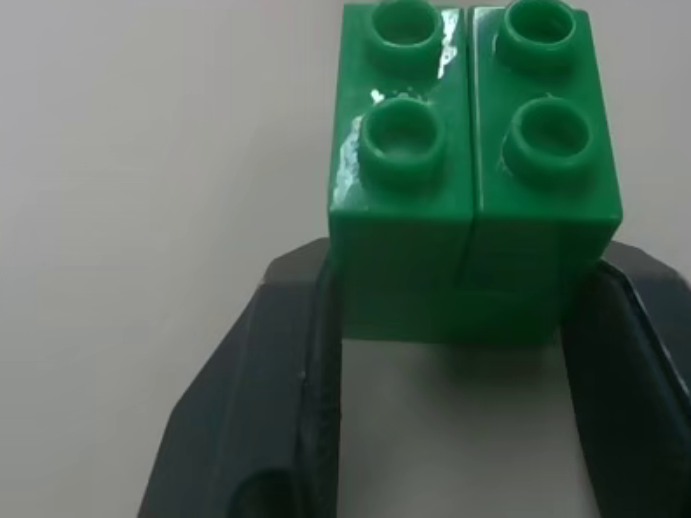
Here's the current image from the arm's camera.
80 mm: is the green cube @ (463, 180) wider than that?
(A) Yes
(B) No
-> (B) No
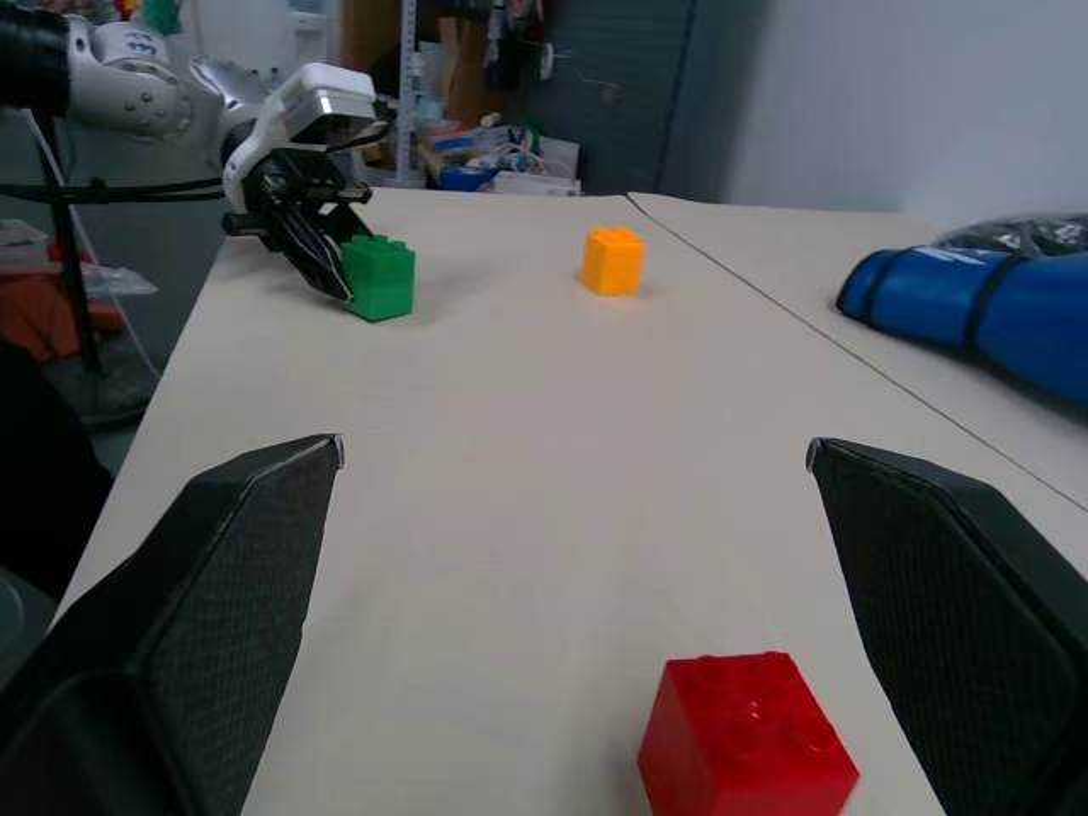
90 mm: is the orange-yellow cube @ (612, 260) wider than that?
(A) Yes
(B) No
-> (B) No
